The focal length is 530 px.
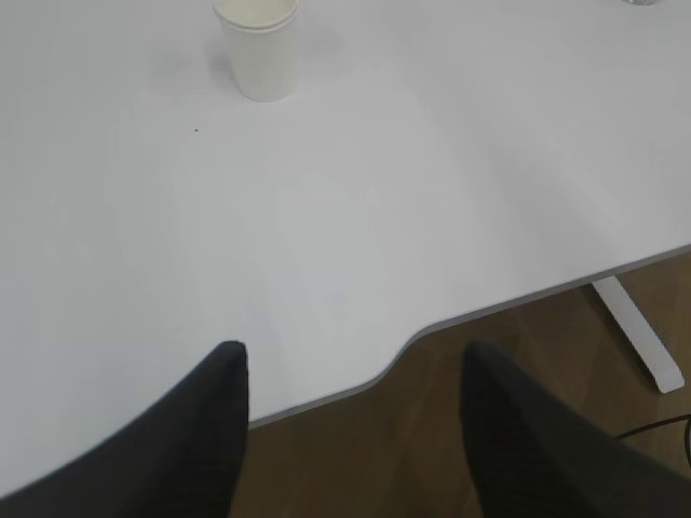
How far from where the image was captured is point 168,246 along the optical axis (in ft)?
1.294

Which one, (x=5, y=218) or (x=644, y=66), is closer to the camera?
(x=5, y=218)

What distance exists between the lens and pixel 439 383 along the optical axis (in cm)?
103.4

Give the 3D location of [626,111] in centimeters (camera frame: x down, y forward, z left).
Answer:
(-11.7, 48.5, -25.4)

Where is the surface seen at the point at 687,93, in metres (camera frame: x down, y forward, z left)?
(-0.138, 0.500, -0.319)

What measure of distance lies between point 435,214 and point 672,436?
896mm

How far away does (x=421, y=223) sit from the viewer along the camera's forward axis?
413 mm

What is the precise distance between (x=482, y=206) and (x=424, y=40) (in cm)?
20.4

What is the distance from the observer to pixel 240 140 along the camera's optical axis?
1.485ft

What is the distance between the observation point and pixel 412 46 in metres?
0.524

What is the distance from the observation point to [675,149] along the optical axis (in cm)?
46.1

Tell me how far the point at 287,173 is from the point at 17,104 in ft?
0.811

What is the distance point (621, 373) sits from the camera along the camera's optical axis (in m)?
1.074

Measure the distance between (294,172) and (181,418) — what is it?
360 millimetres

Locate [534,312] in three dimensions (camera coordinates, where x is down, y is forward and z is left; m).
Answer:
(0.151, 1.135, -0.403)

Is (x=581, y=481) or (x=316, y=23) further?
(x=316, y=23)

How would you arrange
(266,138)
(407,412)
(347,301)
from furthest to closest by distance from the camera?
(407,412) → (266,138) → (347,301)

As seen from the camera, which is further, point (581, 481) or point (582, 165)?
point (582, 165)

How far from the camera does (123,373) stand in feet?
1.125

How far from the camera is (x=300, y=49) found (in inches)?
20.34

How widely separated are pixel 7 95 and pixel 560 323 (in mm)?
1041

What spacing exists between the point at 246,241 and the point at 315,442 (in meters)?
0.675

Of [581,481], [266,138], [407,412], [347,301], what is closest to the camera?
[581,481]
